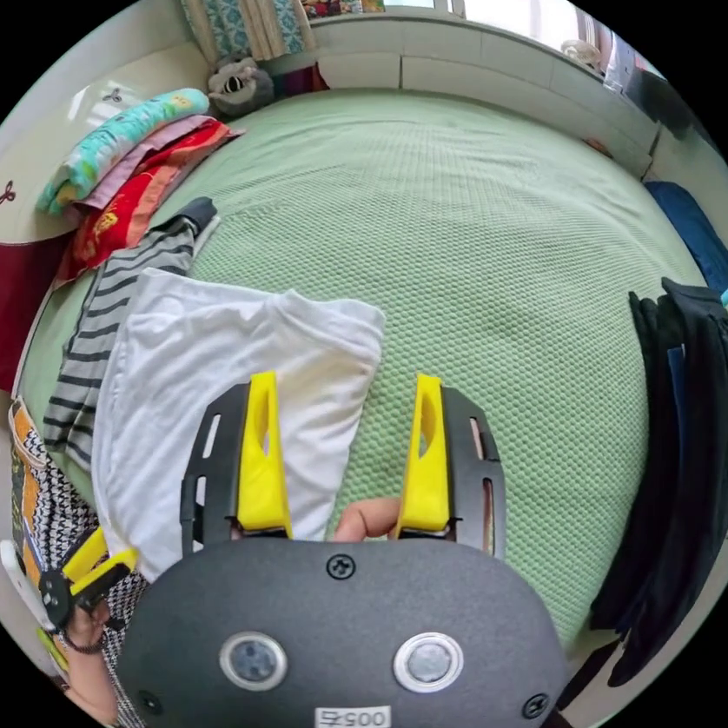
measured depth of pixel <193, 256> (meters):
0.232
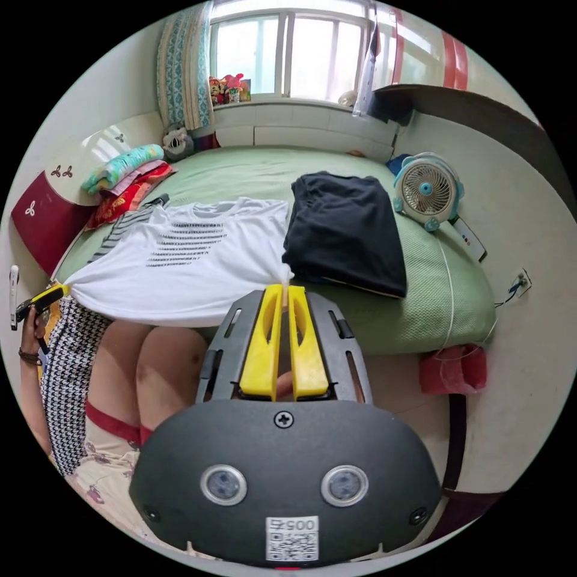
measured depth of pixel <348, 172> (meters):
0.779
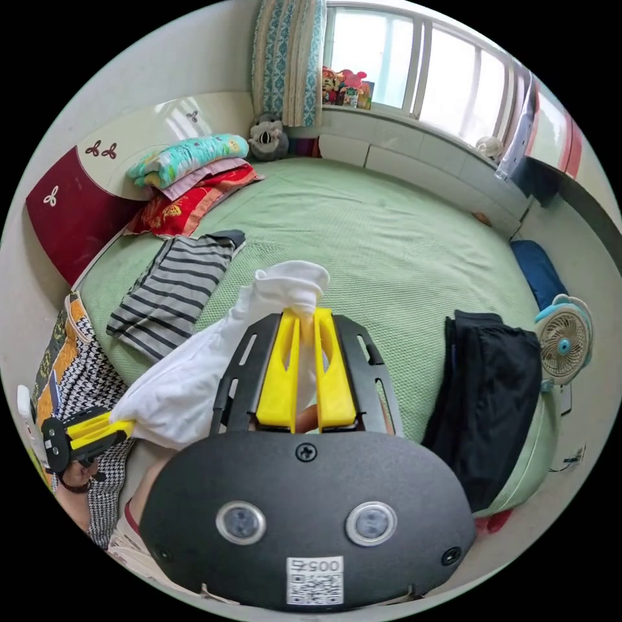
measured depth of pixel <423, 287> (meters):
0.410
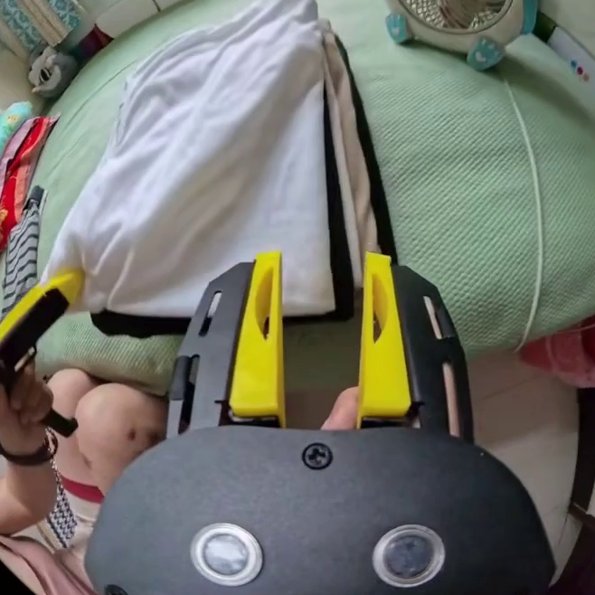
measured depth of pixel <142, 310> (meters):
0.195
